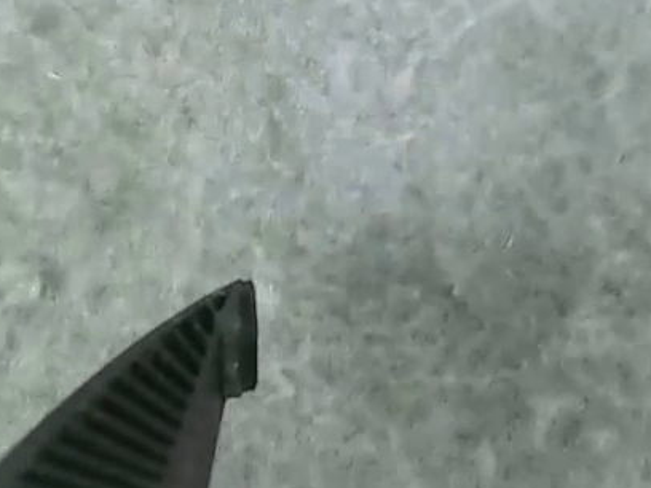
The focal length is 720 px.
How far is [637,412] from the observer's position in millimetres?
219

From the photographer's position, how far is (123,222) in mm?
186

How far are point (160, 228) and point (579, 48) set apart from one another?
0.415 ft

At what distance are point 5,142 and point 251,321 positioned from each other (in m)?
0.095

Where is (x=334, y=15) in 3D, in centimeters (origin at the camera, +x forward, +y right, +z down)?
(19.1, 0.2, -6.1)

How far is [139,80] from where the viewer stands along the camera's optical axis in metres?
0.183

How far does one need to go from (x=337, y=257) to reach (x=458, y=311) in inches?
1.48

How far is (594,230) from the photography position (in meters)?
0.210

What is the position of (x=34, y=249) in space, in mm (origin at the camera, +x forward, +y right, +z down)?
(183, -74, 1)

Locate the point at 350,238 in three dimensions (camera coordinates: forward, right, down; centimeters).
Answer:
(19.8, 0.7, -0.2)

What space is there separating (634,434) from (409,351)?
73 mm

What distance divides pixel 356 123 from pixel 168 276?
65 millimetres

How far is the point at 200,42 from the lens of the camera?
0.185 meters

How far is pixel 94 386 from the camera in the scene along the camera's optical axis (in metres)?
0.100

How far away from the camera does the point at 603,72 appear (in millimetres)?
205

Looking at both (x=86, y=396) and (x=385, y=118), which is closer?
(x=86, y=396)

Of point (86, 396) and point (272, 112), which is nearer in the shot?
point (86, 396)

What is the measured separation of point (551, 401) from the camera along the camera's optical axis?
21.3 cm

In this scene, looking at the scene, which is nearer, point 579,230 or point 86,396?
point 86,396

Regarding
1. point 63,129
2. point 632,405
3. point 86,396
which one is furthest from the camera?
point 632,405

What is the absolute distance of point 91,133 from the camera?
0.182 m

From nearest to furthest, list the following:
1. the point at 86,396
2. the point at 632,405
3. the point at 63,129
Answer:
the point at 86,396, the point at 63,129, the point at 632,405
